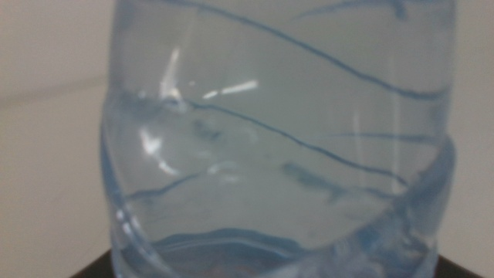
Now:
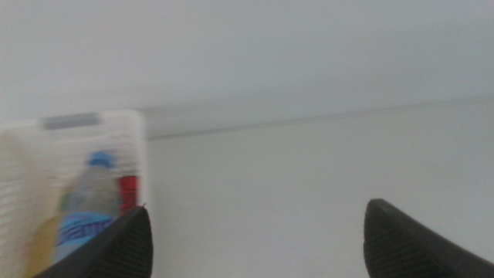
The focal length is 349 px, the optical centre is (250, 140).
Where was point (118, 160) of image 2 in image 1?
out of view
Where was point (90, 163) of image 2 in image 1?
out of view
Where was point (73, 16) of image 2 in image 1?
out of view
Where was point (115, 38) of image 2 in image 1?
out of view
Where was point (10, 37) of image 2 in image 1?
out of view
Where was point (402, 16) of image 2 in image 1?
out of view
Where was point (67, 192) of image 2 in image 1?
out of view
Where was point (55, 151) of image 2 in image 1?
out of view
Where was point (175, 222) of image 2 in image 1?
out of view
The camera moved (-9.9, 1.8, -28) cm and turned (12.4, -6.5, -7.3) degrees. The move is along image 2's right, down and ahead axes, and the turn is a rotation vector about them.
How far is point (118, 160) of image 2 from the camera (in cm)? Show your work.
Match in image 1: out of view, so can't triangulate
Depth ~ 53.2 cm
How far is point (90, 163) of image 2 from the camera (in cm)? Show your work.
Match in image 1: out of view, so can't triangulate
Depth ~ 50.4 cm
